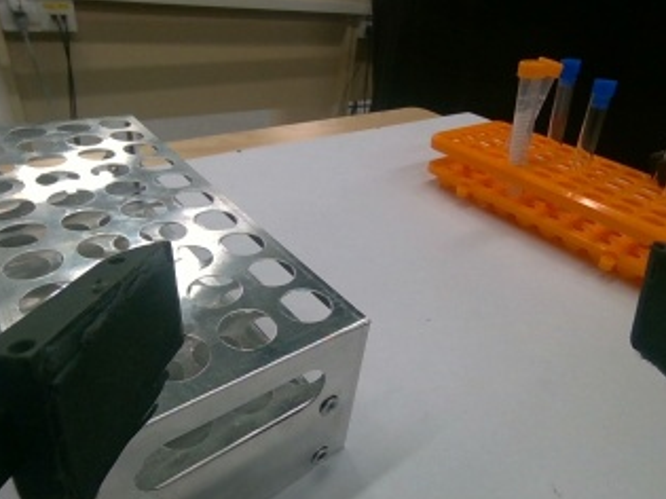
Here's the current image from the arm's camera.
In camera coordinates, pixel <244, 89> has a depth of 172.8 centimeters.
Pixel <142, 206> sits 21.4 centimeters from the camera.
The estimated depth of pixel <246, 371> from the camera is 13.9 centimeters.
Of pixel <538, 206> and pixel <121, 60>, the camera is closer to pixel <538, 206>.
